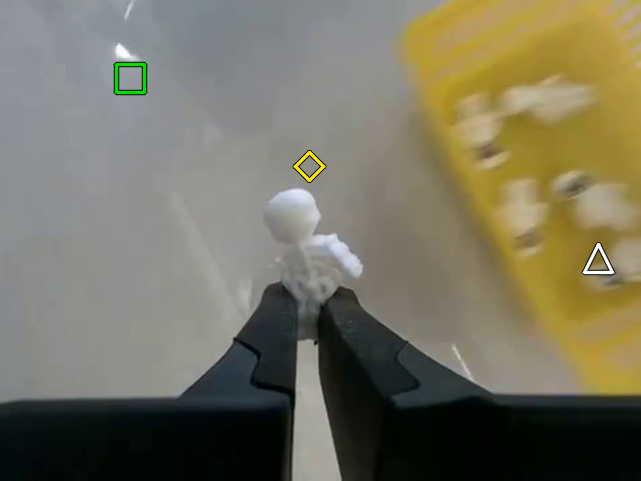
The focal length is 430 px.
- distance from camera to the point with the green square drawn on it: 0.229 m
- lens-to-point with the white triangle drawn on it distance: 0.205 m
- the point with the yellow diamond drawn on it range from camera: 0.221 m
